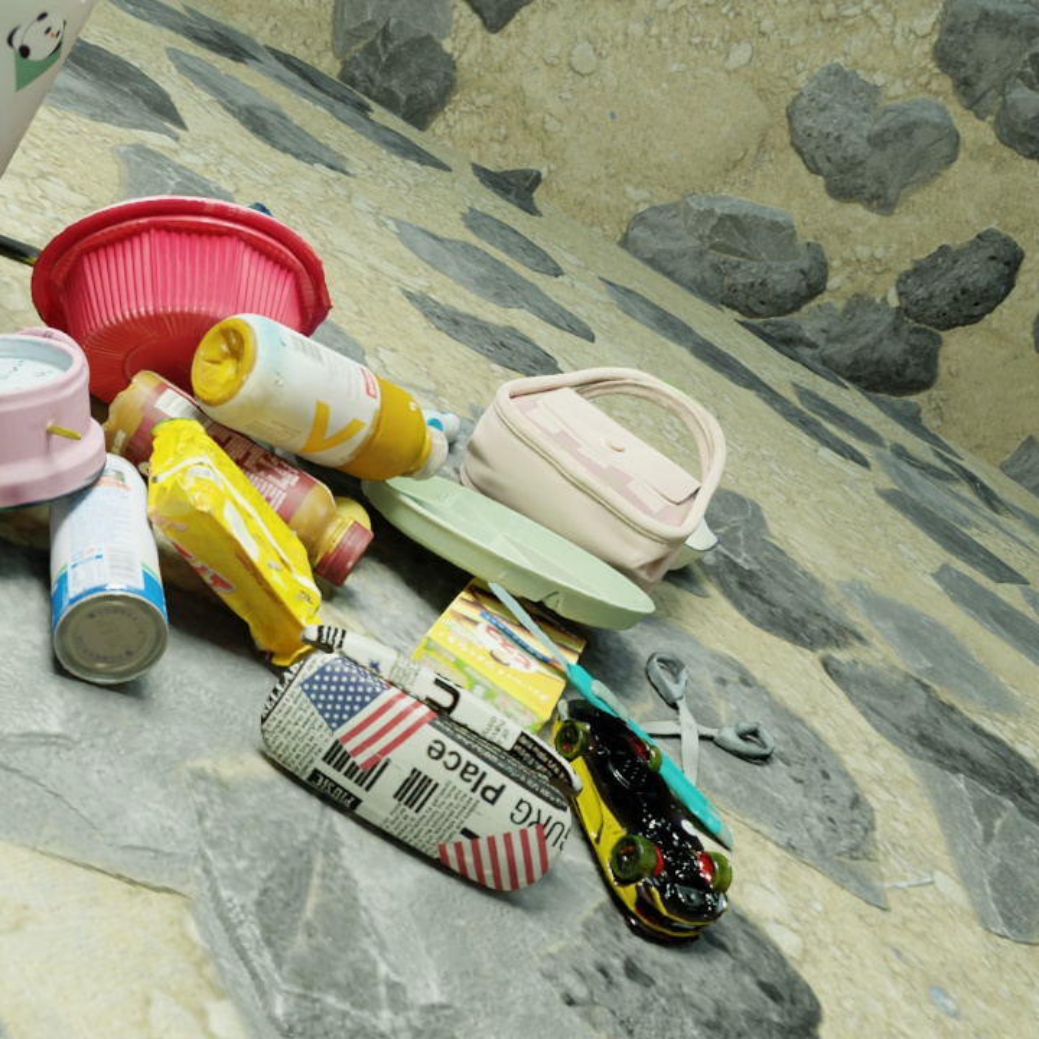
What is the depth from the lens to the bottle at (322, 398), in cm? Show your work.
Edges: (198, 343), (442, 464)
Real span across the line of sight ≈ 16.9 cm
Apparent span = √((442 − 198)² + (464 − 343)²) = 272 px
Focal length ≈ 1320 px
Depth = focal length × real span / apparent span = 1320 × 16.9 / 272 = 82.0 cm
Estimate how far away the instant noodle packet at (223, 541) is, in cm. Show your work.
Edges: (153, 430), (320, 622)
Real span across the line of sight ≈ 13.8 cm
Apparent span = √((320 − 153)² + (622 − 430)²) = 254 px
Depth = focal length × real span / apparent span = 1320 × 13.8 / 254 = 71.7 cm
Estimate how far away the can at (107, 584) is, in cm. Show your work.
Edges: (107, 454), (111, 685)
Real span across the line of sight ≈ 11.6 cm
Apparent span = √((111 − 107)² + (685 − 454)²) = 231 px
Depth = focal length × real span / apparent span = 1320 × 11.6 / 231 = 66.3 cm
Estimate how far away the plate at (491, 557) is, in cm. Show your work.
Edges: (362, 482), (640, 622)
Real span across the line of sight ≈ 22.0 cm
Apparent span = √((640 − 362)² + (622 − 482)²) = 311 px
Depth = focal length × real span / apparent span = 1320 × 22.0 / 311 = 93.4 cm
